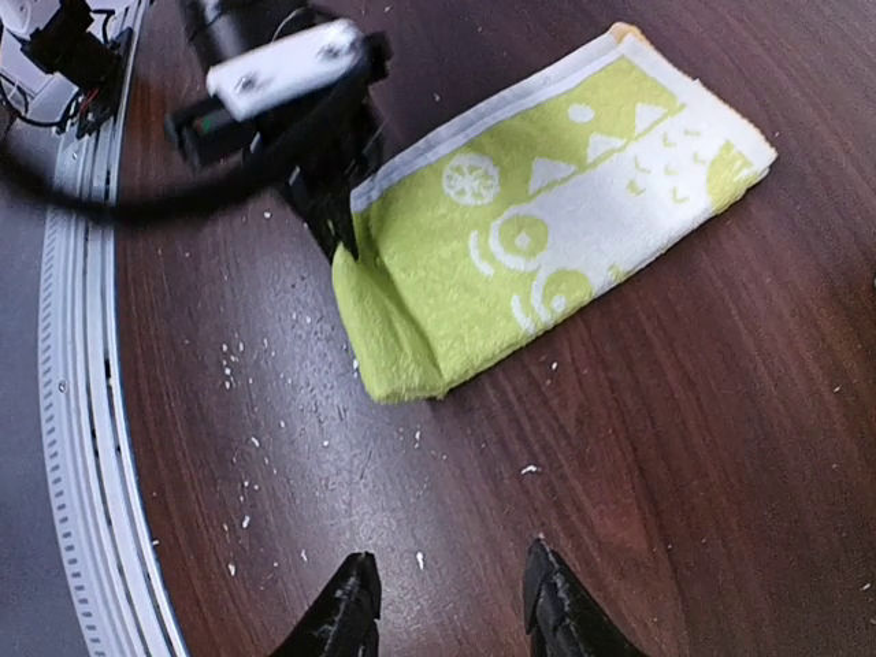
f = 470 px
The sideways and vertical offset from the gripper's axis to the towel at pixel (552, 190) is 0.051 m to the right and 0.060 m up.
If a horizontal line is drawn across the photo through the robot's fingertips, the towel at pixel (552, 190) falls above it.
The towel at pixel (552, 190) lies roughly 0.184 m from the fingertips.
